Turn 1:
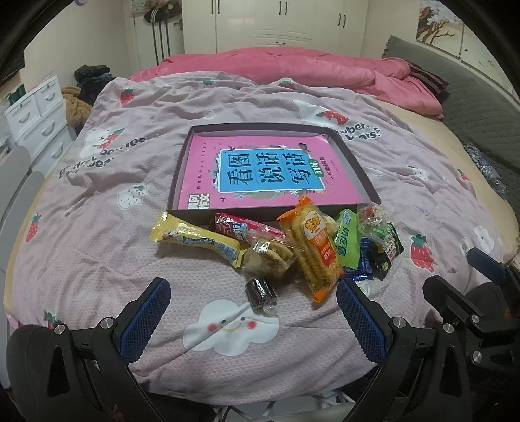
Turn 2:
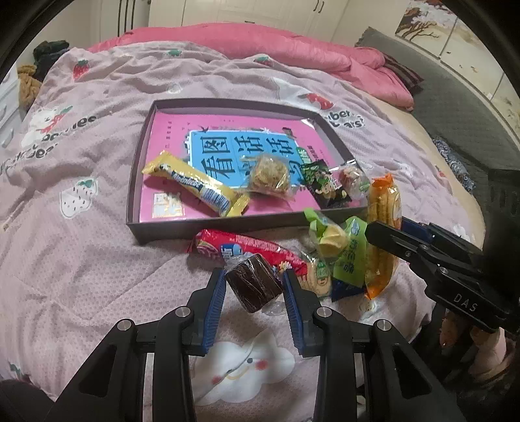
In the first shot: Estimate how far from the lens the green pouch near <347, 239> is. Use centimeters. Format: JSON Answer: {"estimate_cm": 22.4}
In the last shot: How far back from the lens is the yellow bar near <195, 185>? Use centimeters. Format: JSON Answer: {"estimate_cm": 18.2}
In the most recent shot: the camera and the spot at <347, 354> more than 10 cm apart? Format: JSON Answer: {"estimate": false}
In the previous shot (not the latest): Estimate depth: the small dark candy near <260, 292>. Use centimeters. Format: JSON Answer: {"estimate_cm": 19.5}
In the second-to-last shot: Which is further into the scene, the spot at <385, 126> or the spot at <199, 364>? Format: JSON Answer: {"estimate": "spot at <385, 126>"}
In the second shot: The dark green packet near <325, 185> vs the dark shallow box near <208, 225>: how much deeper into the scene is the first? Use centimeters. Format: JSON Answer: {"estimate_cm": 7.1}
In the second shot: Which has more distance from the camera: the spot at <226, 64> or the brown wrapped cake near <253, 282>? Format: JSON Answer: {"estimate": "spot at <226, 64>"}
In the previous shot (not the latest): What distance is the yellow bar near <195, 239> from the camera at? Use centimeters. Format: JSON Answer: {"estimate_cm": 21.4}
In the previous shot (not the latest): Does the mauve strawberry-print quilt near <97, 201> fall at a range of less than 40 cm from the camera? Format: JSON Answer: {"estimate": true}
